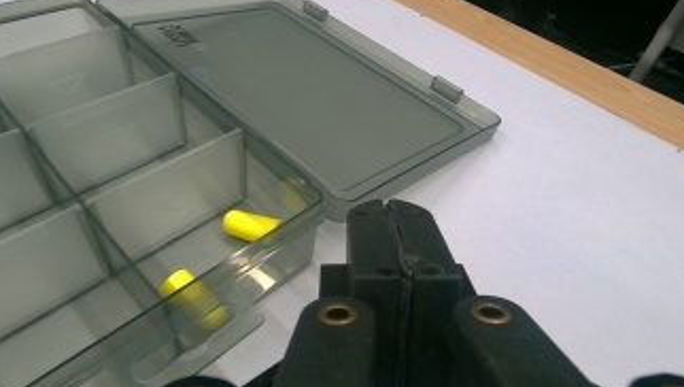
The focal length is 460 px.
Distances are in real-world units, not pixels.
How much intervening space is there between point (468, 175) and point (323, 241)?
9.0cm

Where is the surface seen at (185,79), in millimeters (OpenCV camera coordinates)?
(-67, -49, 201)

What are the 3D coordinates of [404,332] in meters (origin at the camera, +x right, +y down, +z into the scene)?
(0.011, 0.024, 0.079)

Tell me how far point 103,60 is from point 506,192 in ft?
0.696

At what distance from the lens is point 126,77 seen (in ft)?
0.794

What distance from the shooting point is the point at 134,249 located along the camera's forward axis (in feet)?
0.588

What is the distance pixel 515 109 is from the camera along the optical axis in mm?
290

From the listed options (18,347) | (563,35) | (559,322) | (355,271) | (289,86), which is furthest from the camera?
(563,35)

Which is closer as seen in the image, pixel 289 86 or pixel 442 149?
pixel 442 149

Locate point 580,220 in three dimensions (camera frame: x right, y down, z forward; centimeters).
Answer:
(12.0, 1.3, 22.9)

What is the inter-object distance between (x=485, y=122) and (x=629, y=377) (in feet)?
0.493

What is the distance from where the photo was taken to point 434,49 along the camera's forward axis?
33.0 cm

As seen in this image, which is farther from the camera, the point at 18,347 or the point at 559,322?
the point at 559,322

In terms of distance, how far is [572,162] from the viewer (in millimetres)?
260

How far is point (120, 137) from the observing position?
20.2cm

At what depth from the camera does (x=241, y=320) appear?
138 mm

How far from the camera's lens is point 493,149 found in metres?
0.261

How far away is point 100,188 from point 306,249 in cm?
10.0

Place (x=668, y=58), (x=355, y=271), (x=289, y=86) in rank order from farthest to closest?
(x=668, y=58) → (x=289, y=86) → (x=355, y=271)

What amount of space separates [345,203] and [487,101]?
136 mm

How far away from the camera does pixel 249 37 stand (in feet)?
1.003

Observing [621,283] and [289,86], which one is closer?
[621,283]

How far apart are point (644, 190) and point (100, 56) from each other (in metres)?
0.291
